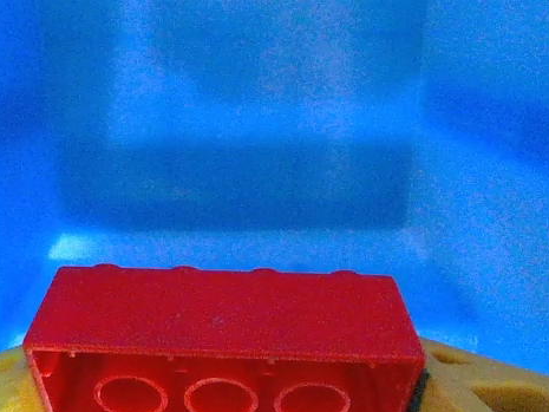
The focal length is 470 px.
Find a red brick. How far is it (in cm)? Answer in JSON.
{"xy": [222, 359], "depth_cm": 7.9}
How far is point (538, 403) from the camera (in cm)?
6.9
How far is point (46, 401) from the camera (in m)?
0.08
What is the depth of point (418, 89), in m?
0.15
